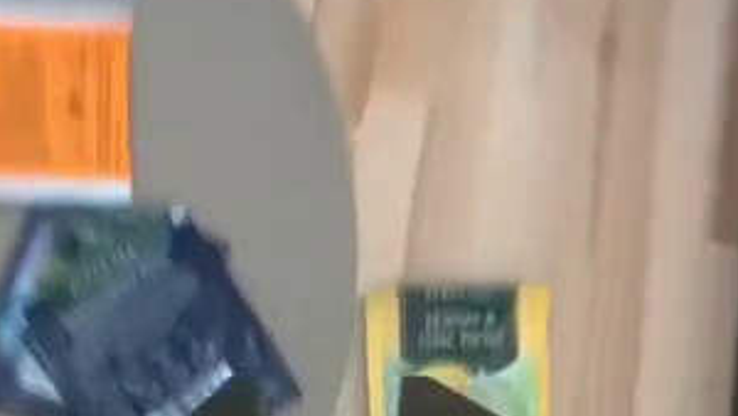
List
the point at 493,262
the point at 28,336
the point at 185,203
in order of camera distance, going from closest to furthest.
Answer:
the point at 28,336
the point at 185,203
the point at 493,262

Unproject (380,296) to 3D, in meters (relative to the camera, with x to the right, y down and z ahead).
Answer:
(0.003, 0.031, 0.275)

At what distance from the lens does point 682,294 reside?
311 mm

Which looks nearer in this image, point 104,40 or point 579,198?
point 104,40

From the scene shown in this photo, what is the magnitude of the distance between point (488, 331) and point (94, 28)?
17.0 cm

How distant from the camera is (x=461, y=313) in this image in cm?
28.0

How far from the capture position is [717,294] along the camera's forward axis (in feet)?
1.034

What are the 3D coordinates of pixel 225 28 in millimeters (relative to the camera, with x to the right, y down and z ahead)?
(-51, -63, 280)

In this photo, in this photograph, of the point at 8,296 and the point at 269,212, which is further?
the point at 269,212

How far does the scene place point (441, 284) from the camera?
0.934 feet

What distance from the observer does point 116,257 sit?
0.248 metres

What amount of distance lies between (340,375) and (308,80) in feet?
0.341

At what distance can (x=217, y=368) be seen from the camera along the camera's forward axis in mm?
248

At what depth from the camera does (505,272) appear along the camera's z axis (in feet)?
0.961

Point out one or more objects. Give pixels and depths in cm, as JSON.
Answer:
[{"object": "yellow packet", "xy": [461, 358], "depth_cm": 27.6}]

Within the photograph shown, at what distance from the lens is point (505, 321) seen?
285 mm

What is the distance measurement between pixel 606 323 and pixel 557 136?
7.1 cm

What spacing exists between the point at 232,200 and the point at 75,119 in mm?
58
